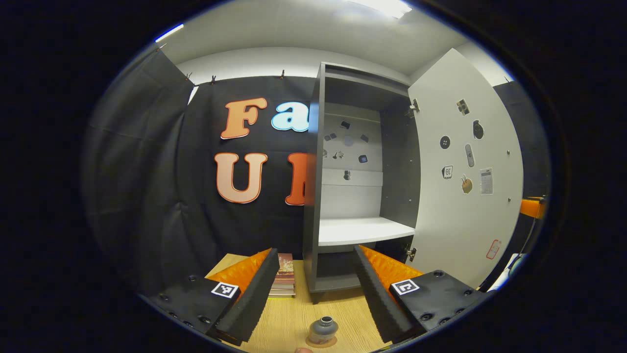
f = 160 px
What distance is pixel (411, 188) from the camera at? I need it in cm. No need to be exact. About 47 centimeters.
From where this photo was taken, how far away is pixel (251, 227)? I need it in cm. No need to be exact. About 78 centimeters.
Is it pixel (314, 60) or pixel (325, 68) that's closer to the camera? Pixel (325, 68).
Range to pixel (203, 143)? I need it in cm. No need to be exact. About 77 centimeters.
